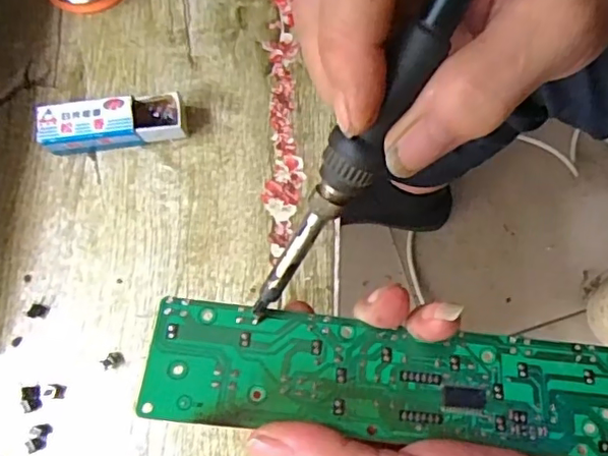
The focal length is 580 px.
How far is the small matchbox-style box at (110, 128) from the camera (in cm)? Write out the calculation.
Edges: (35, 133), (183, 115)
True size: about 7.8 cm
Size in pixels = sqrt((183 - 35)^2 + (133 - 115)^2) = 149 px
Depth = focal length * true size / size in pixels = 580 * 7.8 / 149 = 30.4 cm
